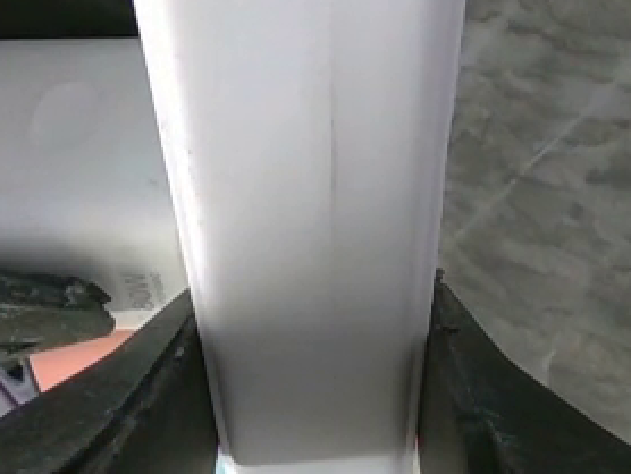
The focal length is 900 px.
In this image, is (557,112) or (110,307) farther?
(557,112)

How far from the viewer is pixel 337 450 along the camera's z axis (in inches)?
5.28

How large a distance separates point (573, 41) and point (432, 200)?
0.345 feet

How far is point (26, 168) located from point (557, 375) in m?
0.16

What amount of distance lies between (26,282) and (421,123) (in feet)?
0.26

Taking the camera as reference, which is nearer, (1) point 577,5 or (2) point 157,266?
(2) point 157,266

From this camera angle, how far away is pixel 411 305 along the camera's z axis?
111 mm

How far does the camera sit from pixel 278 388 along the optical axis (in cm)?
12.3

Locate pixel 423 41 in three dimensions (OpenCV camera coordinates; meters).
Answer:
(0.010, -0.019, 0.084)

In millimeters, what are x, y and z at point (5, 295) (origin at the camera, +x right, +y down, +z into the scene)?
(-47, 9, 139)

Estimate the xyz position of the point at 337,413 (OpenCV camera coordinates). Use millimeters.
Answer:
(3, 25, 127)

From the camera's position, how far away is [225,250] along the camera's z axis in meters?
0.10

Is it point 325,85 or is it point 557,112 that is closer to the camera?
point 325,85

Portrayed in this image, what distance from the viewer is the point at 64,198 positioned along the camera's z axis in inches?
5.65

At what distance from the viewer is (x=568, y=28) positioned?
187mm

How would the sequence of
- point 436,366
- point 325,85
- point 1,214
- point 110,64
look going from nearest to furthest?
point 325,85, point 436,366, point 1,214, point 110,64

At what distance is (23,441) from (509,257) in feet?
0.57

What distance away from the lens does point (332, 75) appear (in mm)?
86

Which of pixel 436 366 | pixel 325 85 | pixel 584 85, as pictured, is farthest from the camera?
pixel 584 85

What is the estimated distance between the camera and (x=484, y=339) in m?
0.12

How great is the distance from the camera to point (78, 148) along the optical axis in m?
0.15

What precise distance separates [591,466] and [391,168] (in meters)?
0.04

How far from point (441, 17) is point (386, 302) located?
4.0cm
